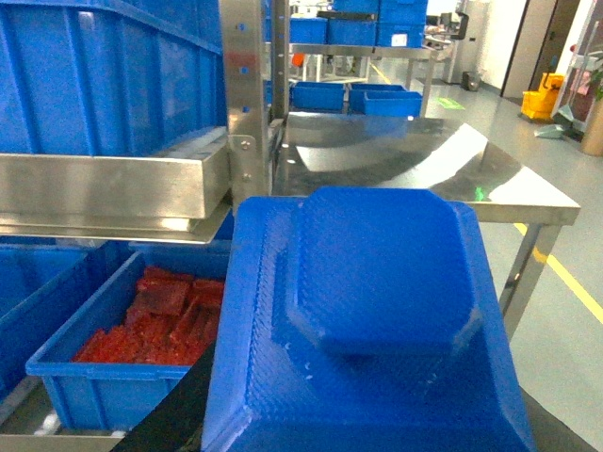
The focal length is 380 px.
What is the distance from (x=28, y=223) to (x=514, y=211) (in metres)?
0.74

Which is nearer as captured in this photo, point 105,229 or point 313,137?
point 105,229

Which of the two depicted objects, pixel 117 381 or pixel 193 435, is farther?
pixel 117 381

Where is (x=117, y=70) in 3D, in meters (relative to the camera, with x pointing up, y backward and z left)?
(0.178, -0.407, 0.207)

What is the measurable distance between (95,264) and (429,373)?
125.3cm

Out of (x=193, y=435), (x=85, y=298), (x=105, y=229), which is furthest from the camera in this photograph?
(x=85, y=298)

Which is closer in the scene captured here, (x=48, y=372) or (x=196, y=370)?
(x=196, y=370)

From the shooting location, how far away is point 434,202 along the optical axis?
0.07 m

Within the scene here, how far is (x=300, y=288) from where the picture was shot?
0.197 feet

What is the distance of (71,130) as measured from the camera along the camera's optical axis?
1.340 ft

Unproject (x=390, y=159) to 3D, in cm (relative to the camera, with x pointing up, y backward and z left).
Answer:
(17.2, -86.2, -18.0)

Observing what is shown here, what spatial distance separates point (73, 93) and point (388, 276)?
0.45 meters

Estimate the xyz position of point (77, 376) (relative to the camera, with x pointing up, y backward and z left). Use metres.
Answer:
(-0.246, -0.661, 0.406)

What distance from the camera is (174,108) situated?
0.56 meters

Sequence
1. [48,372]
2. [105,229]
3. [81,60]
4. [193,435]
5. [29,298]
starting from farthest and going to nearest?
[29,298] → [48,372] → [105,229] → [81,60] → [193,435]

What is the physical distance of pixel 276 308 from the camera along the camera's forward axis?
0.07 meters

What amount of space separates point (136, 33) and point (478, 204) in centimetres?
57.6

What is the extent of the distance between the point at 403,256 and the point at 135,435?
0.06 meters

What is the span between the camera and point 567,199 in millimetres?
690

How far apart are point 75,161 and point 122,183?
0.168 feet

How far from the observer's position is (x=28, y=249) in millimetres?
1120

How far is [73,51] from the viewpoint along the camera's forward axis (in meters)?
0.37

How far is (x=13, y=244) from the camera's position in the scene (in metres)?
1.12
